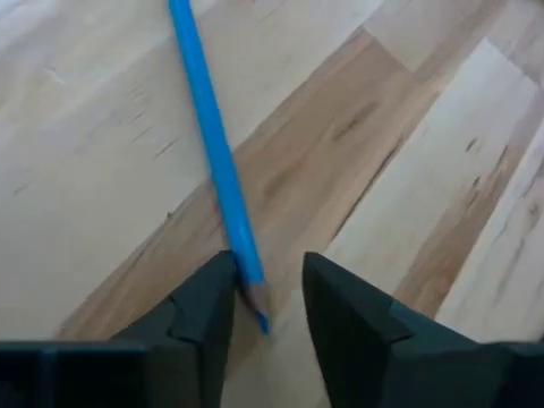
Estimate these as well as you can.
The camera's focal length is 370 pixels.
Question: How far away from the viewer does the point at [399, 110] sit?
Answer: 13.0 cm

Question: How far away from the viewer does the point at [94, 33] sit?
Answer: 10.1 cm

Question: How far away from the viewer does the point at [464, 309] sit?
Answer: 11.9 cm

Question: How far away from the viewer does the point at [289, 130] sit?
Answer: 11.4 cm

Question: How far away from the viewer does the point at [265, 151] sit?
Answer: 11.0 cm

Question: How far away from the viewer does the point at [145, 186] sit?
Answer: 9.6 cm

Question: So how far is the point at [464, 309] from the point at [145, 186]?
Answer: 10.3 cm

